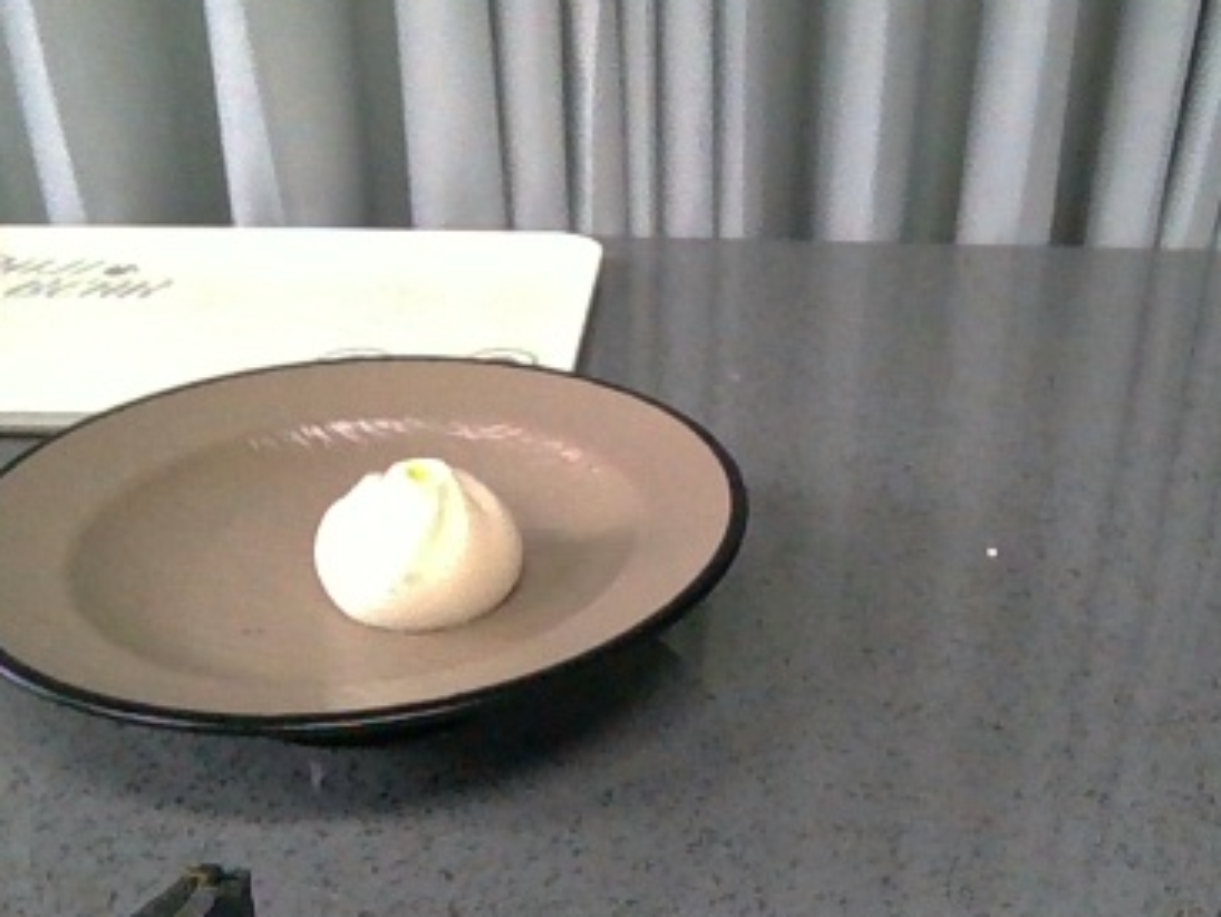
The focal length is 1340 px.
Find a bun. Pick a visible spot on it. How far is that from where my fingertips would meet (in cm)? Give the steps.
Where the fingertips would meet: pixel (764, 908), depth ~ 10.0 cm
Bun: pixel (419, 543), depth ~ 35.8 cm
Ahead = object depth - fingertip depth = 35.8 - 10.0 = 25.8 cm
Right of the fingertips ~ -7.2 cm
Down from the fingertips ~ -4.0 cm
Distance = sqrt(ahead**2 + right**2 + down**2) = sqrt(25.8**2 + (-7.2)**2 + (-4.0)**2) = 27.1 cm
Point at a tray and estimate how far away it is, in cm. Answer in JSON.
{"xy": [128, 322], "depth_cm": 65.2}
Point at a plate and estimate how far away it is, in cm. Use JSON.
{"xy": [162, 560], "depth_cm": 39.4}
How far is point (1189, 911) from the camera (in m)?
0.309
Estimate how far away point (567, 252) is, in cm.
73.8
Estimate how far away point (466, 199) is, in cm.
78.8
